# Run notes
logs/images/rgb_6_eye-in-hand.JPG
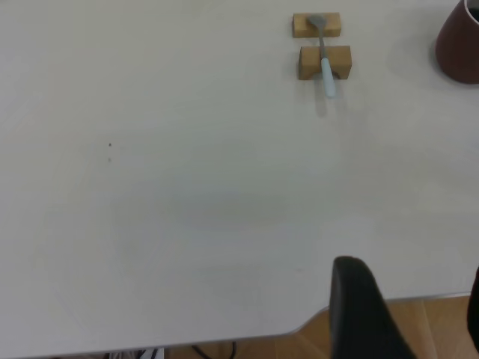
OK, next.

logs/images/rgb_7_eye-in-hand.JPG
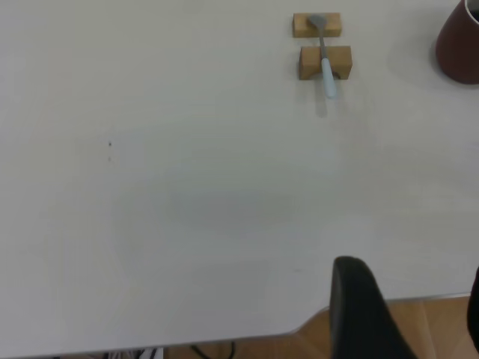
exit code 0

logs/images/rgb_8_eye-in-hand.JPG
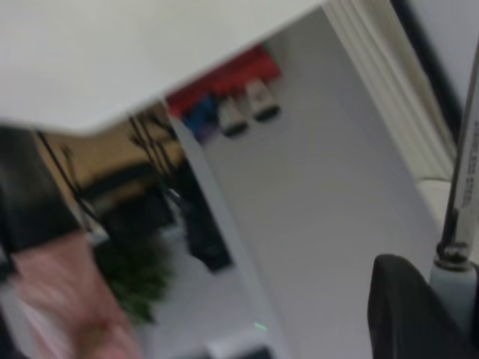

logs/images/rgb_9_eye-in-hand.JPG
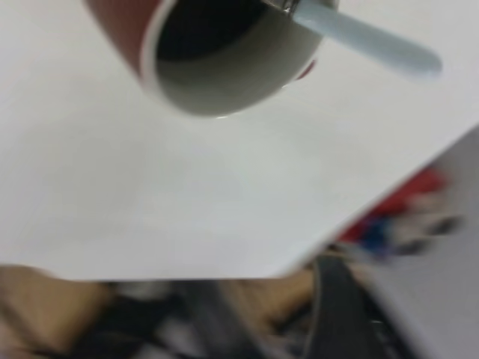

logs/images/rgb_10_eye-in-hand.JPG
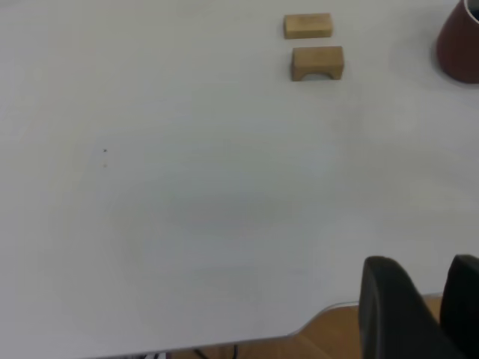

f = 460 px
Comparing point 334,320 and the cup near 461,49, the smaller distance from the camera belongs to point 334,320.
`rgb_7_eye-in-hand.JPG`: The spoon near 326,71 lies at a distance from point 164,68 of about 20.9 centimetres.
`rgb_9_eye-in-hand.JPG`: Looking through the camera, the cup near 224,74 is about 22.4 centimetres away.
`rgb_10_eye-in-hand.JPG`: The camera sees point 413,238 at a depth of 49.0 centimetres.
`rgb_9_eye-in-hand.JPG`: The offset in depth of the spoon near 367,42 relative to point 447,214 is -125.0 centimetres.
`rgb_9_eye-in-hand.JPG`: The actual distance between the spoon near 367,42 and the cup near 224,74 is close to 7.0 centimetres.
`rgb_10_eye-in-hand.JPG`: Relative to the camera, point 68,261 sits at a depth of 48.9 centimetres.
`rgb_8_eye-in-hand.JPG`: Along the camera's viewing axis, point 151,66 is 57.0 centimetres out.
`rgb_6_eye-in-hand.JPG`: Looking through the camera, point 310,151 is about 54.1 centimetres away.
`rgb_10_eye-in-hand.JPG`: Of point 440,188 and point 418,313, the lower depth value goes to point 418,313.
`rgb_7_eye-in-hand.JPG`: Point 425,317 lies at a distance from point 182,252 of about 104.2 centimetres.
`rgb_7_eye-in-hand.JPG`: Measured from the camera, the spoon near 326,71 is 54.7 centimetres away.
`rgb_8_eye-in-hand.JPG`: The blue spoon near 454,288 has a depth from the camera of 11.7 centimetres.
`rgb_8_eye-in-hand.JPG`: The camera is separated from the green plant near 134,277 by 370.3 centimetres.
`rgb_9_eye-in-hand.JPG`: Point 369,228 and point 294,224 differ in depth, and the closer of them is point 294,224.
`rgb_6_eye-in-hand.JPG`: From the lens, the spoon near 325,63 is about 55.1 centimetres away.
